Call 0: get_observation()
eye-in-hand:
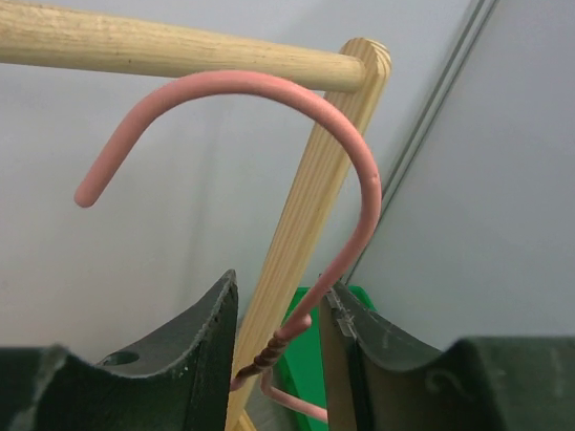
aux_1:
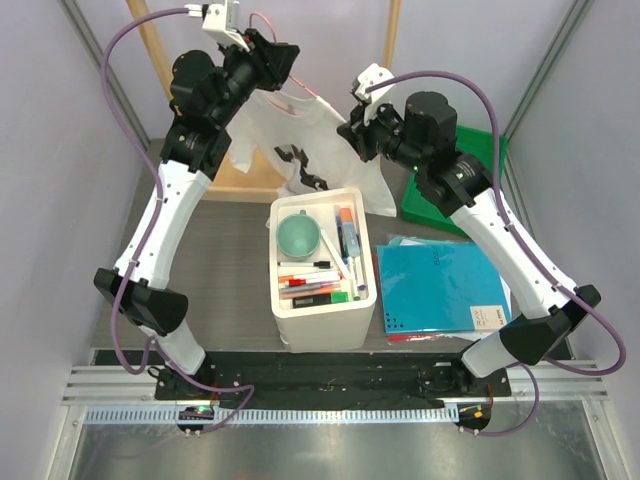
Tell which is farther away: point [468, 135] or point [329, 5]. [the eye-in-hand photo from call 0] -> Point [468, 135].
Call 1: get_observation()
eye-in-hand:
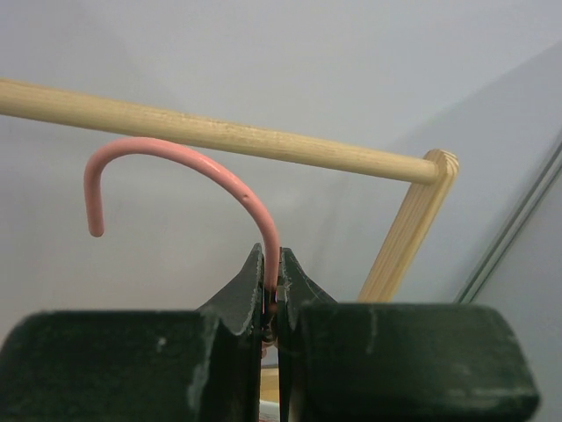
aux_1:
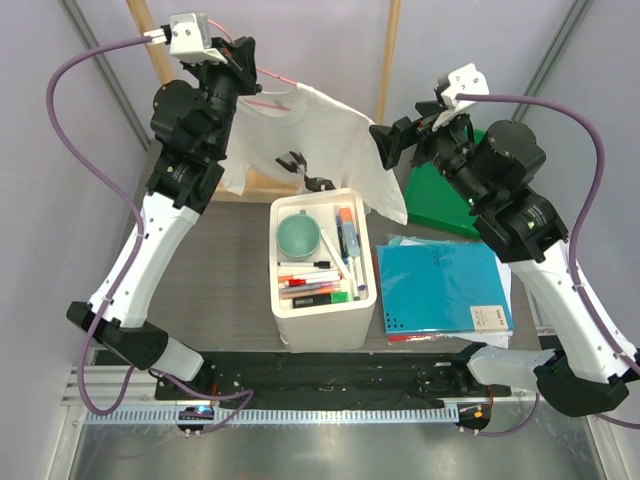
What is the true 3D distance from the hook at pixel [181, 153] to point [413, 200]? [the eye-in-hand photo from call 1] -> ~36.8 cm.
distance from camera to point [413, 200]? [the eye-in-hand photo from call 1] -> ~41.7 cm.
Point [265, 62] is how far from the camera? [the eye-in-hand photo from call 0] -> ~26.2 cm.
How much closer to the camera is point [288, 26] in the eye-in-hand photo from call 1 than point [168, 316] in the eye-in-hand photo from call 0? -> 23.6 cm.
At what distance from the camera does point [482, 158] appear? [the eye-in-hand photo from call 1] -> ~66.1 cm.
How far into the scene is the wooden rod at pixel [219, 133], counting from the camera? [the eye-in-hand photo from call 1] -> ~30.5 cm.
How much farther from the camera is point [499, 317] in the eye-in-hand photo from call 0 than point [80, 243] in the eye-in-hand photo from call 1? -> 24.8 cm.
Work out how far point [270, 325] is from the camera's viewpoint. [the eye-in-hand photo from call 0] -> ~46.9 cm.
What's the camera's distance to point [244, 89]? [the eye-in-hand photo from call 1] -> ~46.9 cm.
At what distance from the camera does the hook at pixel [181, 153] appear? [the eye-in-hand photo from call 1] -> ~10.0 cm.
